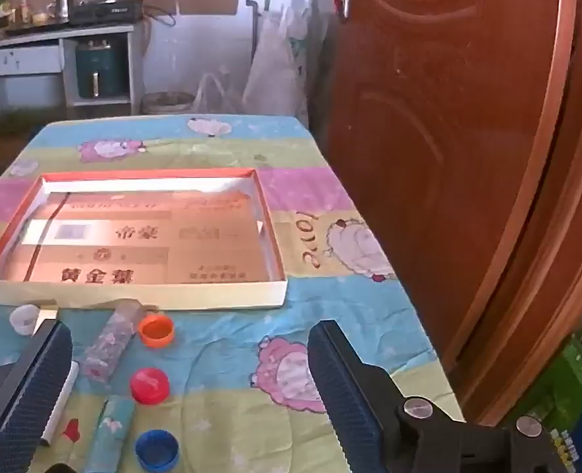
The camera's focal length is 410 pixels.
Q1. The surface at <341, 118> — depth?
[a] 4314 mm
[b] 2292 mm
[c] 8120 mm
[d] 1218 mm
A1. d

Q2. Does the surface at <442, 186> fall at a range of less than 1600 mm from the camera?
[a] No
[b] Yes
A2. b

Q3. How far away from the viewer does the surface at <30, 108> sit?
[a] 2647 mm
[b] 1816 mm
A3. b

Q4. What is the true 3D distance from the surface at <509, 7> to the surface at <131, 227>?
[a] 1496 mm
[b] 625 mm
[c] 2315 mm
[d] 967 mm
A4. b

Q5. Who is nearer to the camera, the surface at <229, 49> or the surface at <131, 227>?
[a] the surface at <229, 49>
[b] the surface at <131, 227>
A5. b

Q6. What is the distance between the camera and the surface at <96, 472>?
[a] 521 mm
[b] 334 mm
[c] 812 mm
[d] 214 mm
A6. d

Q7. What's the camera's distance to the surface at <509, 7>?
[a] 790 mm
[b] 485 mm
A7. b

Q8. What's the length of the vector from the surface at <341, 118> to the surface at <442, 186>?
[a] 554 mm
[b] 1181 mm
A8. a

